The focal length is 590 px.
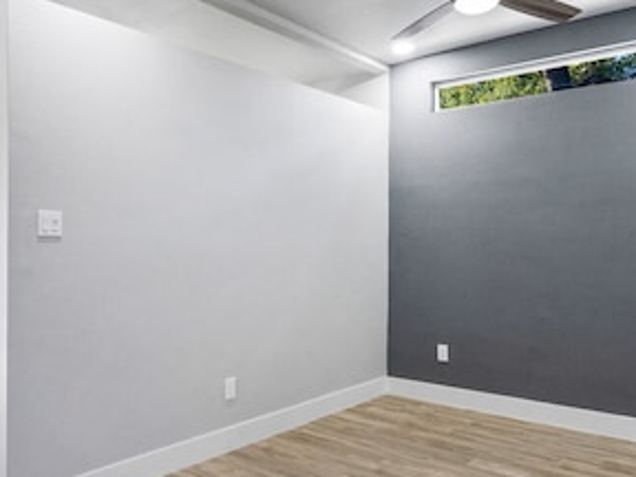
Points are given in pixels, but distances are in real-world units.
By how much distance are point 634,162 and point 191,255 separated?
2917 millimetres

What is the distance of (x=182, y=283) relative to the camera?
132 inches

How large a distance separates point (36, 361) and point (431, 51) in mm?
3742

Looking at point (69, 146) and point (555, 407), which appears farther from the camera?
point (555, 407)

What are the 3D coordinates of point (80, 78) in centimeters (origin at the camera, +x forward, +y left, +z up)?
(281, 116, 77)

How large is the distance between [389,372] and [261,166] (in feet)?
7.38

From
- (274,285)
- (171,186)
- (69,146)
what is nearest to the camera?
(69,146)

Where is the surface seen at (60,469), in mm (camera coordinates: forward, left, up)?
(2719, 1229, -1095)

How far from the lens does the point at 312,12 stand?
3.99 meters

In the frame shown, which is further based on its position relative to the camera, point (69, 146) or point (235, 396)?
point (235, 396)

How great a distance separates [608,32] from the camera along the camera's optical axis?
4133mm

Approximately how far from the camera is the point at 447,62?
4.86 meters

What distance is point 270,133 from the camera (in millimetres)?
3971

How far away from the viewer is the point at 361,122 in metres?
4.83

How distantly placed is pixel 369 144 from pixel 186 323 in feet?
7.62

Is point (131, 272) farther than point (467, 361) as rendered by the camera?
No

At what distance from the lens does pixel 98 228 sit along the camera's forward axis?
2.91 metres

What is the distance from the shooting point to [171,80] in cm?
327

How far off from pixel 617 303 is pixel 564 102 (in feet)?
4.66

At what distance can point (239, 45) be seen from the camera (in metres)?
4.45

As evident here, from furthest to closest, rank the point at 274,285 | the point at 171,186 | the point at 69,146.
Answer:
the point at 274,285 > the point at 171,186 > the point at 69,146

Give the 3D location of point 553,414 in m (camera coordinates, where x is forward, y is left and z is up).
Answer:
(4.31, -1.63, -1.24)

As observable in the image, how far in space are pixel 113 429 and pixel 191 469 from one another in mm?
574
